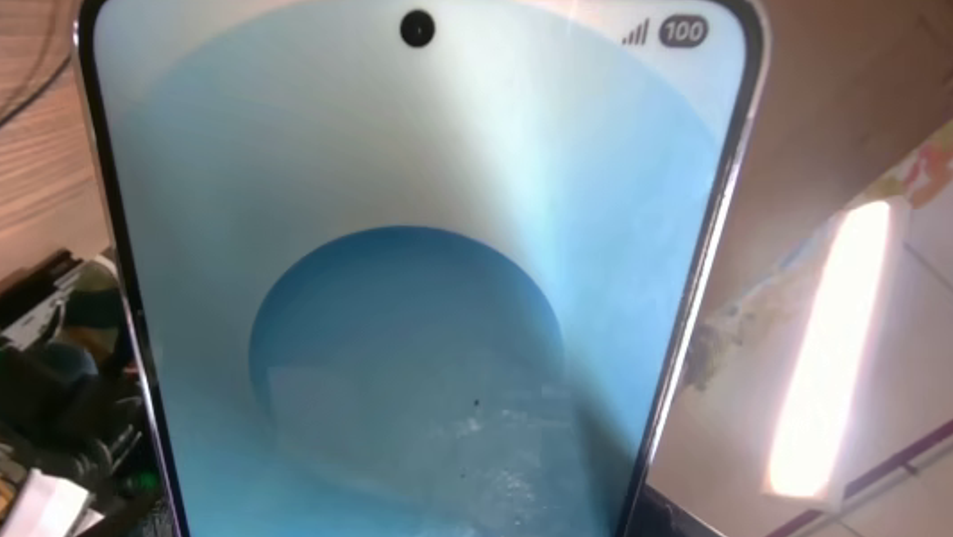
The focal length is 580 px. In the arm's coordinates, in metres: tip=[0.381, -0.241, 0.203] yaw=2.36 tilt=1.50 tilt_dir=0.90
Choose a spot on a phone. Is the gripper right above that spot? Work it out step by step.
Phone: pixel (421, 160)
Spot straight below the gripper: left of the picture
Offset right in the picture ≈ 0.048 m
Offset up in the picture ≈ 0.011 m
Picture right, in the arm's axes = (cos(yaw), sin(yaw)) = (cos(2.36), sin(2.36)) = (-0.710, 0.704)
Picture up, in the arm's axes = (-sin(yaw), cos(yaw)) = (-0.704, -0.710)
Move = offset right * picture right + offset up * picture up = 0.048 * (-0.710, 0.704) + 0.011 * (-0.704, -0.710) = (-0.042, 0.026) m
Target = tip + move = (0.381, -0.241) + (-0.042, 0.026) = (0.339, -0.215) m
Length of the move = sqrt((-0.042)^2 + 0.026^2) = 0.049 m
Lined up (within 0.02 m)? 0.049 >= 0.02, so no
